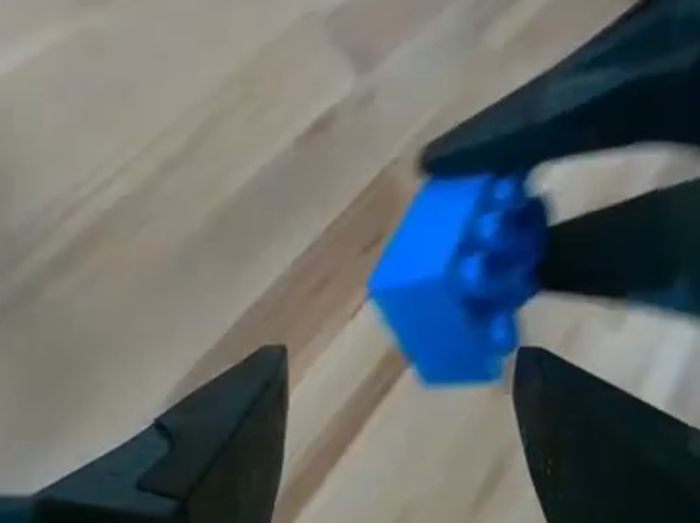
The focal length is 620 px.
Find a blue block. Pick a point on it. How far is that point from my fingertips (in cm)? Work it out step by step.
Where the fingertips would meet: pixel (413, 378), depth ≈ 11.0 cm
Blue block: pixel (451, 282), depth ≈ 14.5 cm
Ahead = object depth − fingertip depth = 14.5 − 11.0 = 3.5 cm
Right of the fingertips ≈ 1.2 cm
Down from the fingertips ≈ -1.6 cm
Straight-line distance = √(ahead² + right² + down²) = √(3.5² + 1.2² + (-1.6)²) = 4.0 cm
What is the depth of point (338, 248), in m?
0.313
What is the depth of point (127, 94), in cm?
25.7
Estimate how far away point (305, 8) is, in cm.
31.5
